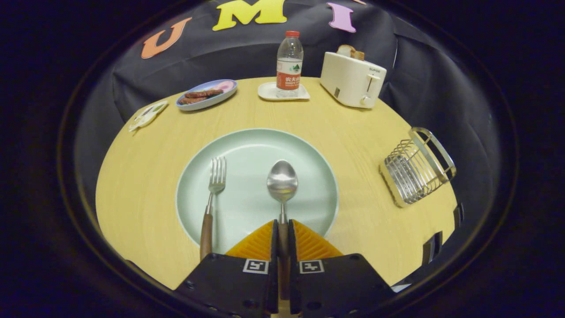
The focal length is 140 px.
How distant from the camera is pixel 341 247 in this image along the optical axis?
13.7 cm

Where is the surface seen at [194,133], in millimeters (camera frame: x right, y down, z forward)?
(-202, -72, 257)

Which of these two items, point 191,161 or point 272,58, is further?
point 272,58

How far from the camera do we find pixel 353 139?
0.881 ft

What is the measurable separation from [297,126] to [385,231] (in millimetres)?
272

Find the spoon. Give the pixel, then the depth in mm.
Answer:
(282, 182), 182 mm

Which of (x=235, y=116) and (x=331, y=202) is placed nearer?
(x=331, y=202)

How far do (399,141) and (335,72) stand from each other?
0.282 m

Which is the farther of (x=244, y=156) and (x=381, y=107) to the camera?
(x=381, y=107)

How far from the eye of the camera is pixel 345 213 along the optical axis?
0.170 m

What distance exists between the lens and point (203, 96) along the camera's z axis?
0.323 m

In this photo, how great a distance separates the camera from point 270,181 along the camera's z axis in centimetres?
18.5

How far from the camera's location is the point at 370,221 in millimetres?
160

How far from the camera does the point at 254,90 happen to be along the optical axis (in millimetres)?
400

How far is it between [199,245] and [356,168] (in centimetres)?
26.1

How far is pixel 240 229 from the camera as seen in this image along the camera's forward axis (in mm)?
147

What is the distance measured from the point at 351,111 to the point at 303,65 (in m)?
0.455

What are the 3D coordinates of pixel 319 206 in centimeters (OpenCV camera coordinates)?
(4.1, 6.5, 16.9)
